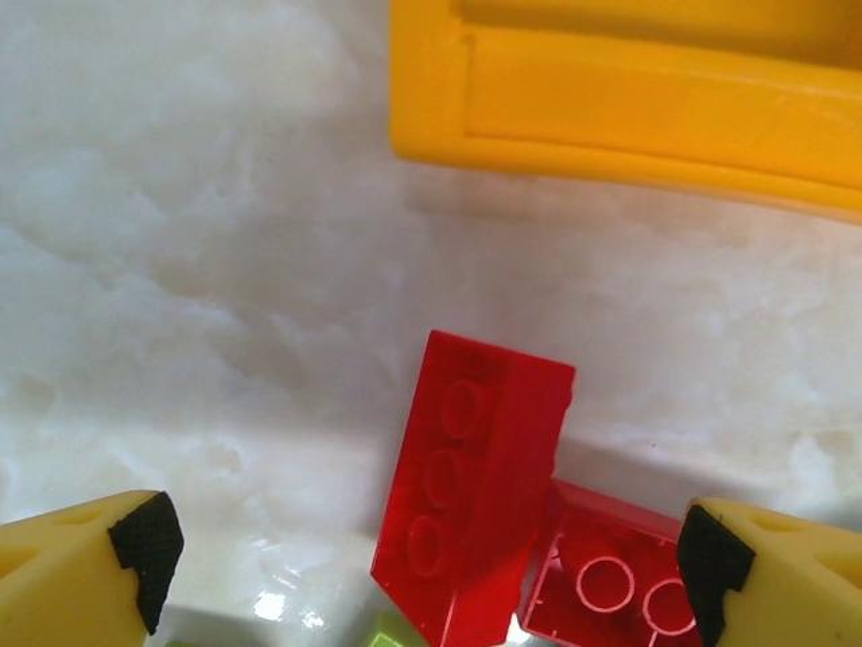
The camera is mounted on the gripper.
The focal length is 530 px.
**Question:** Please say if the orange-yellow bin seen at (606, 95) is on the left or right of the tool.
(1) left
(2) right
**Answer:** (2)

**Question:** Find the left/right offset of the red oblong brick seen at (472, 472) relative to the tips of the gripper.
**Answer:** 0.4 inches right.

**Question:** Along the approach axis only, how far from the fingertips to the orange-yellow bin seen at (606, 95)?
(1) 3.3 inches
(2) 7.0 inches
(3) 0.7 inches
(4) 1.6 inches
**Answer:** (4)

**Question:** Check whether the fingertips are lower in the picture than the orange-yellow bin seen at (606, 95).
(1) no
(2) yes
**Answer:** (2)

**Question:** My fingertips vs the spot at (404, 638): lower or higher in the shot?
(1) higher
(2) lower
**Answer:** (1)

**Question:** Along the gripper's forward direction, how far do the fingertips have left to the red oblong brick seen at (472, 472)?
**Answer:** 0.7 inches.

